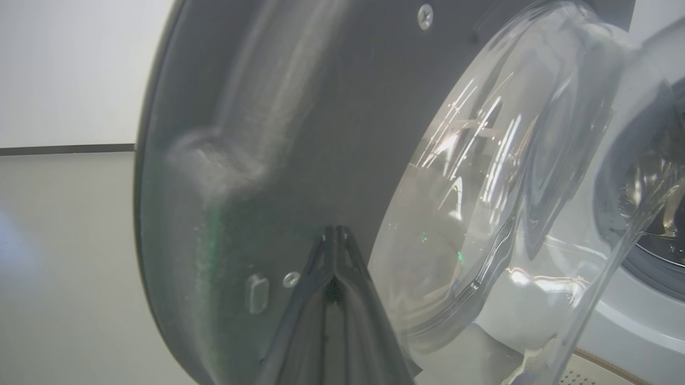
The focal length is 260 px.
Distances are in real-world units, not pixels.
the spot at pixel column 636, row 271 to the spot at pixel column 620, row 294 straight line = 4.2 cm
the spot at pixel column 636, row 271 depth value = 35.5 cm
the spot at pixel column 620, row 294 range from camera = 37.1 cm
